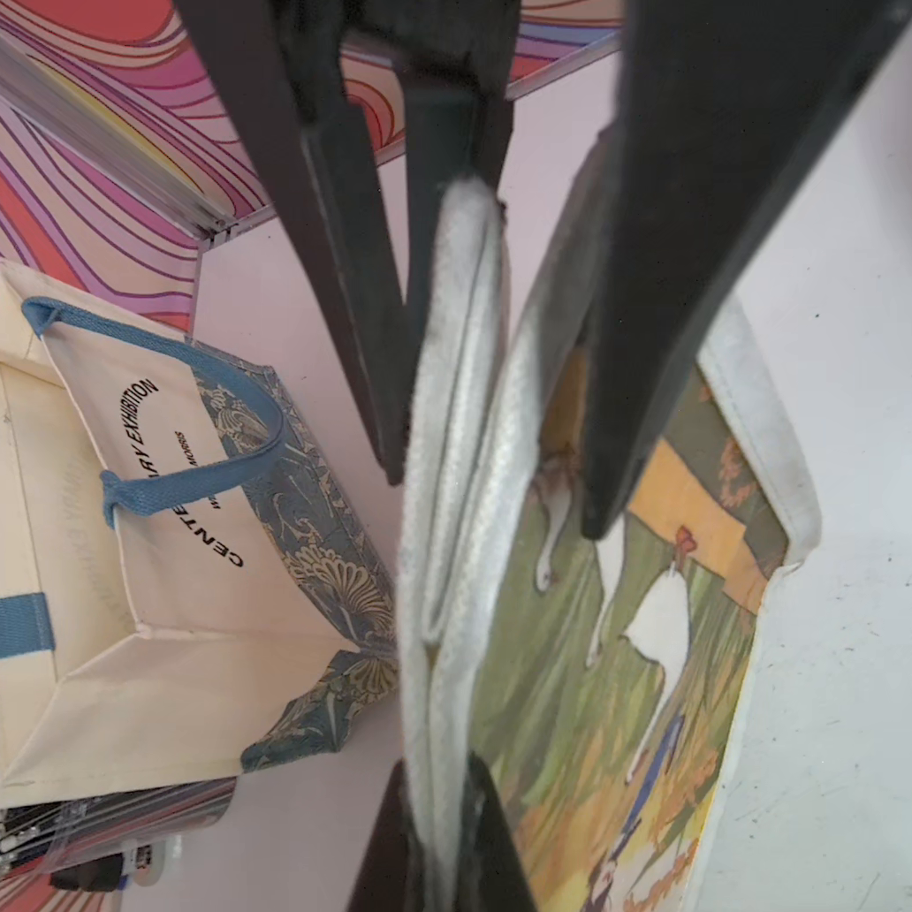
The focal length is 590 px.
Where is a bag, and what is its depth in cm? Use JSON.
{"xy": [179, 625], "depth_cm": 26.7}
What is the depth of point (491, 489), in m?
0.080
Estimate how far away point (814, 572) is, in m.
0.341
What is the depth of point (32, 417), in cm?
44.5
